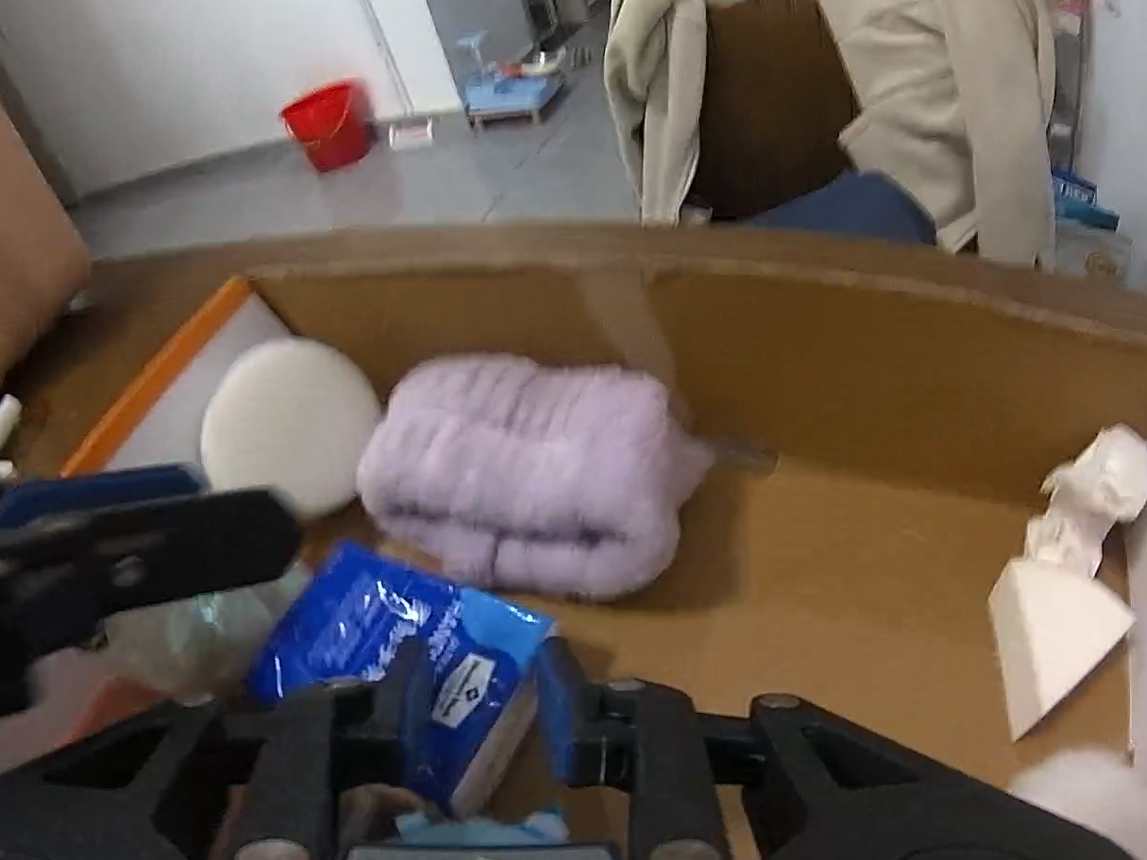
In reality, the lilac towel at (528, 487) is 6.6 centimeters wide.
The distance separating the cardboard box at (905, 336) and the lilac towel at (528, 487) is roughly 11.0 centimeters.
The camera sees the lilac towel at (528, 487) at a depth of 18.6 centimeters.
